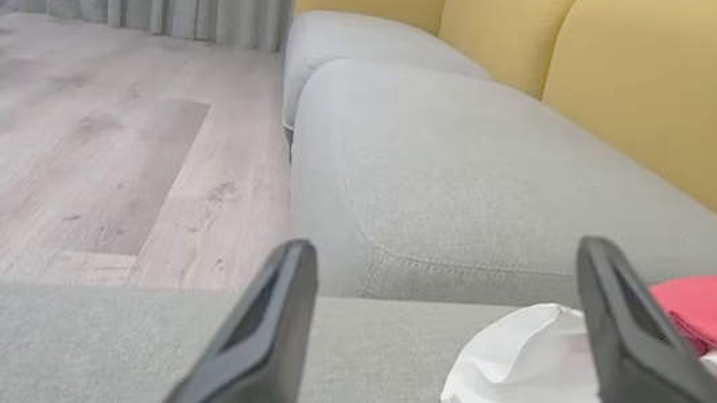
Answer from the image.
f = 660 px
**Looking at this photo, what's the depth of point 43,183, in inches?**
58.6 inches

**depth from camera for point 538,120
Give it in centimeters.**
117.8 centimeters

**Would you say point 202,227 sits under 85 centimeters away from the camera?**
nope

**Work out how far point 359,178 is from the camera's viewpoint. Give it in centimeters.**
78.6 centimeters

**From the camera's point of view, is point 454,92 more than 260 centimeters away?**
nope

